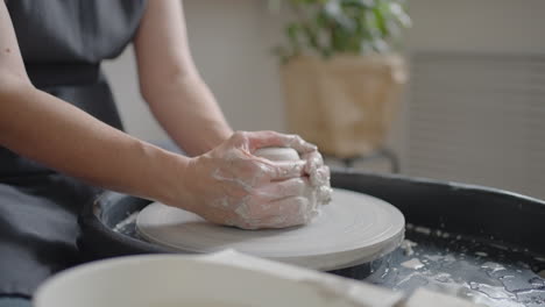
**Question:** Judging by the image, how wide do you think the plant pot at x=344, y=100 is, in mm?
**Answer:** 246 millimetres.

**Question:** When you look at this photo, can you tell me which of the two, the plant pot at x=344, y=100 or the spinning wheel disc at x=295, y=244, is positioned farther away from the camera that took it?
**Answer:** The plant pot.

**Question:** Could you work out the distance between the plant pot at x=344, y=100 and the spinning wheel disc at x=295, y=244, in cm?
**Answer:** 132.2 centimetres.

